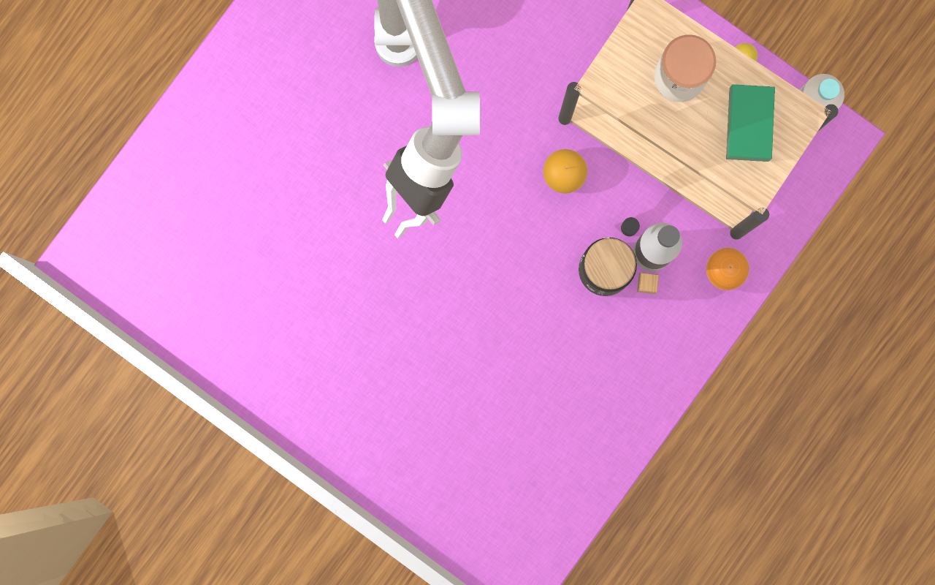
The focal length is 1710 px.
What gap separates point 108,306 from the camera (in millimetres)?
2656

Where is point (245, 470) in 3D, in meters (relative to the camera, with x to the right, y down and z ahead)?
(-0.422, 0.337, 3.241)

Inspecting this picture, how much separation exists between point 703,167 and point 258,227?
706mm

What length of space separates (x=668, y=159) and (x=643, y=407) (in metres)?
0.386

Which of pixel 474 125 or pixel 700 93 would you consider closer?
pixel 474 125

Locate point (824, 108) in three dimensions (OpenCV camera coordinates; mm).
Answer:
(510, -263, 2442)

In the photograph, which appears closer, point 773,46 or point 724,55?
point 724,55

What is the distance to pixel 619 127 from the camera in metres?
2.660

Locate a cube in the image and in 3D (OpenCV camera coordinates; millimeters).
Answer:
(648, 283), at (278, -14, 2629)

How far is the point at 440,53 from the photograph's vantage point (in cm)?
218.6

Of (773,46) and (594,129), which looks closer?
(594,129)

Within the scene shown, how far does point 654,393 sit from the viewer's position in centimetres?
264.4

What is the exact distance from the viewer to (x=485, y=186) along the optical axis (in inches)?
105.12

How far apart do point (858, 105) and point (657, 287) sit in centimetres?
88.4

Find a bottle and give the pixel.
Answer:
(657,246)

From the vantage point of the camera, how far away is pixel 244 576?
3.225 metres

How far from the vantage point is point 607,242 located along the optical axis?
255.9cm

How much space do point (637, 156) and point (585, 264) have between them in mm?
214

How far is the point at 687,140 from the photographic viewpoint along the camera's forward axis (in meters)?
2.439
